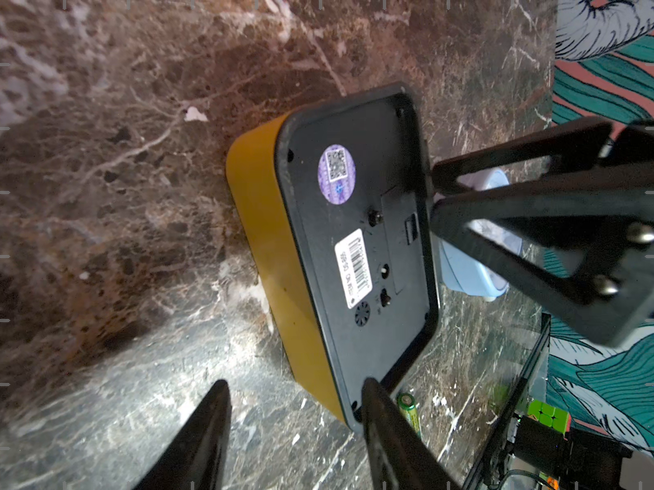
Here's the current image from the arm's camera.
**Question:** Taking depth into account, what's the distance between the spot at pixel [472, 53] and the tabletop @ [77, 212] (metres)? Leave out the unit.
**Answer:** 0.350

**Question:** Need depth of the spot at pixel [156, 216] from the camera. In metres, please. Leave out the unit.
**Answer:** 0.101

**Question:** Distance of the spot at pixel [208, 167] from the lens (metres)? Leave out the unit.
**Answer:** 0.114

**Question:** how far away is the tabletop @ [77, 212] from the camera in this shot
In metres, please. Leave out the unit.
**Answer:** 0.084

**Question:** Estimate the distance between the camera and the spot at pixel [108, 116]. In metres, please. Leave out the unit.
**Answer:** 0.087

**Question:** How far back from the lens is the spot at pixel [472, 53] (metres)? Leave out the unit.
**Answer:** 0.289

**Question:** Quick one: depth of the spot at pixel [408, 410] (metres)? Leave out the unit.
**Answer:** 0.247

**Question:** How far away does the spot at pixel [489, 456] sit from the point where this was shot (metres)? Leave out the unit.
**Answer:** 0.449

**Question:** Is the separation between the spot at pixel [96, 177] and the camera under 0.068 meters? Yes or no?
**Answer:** No

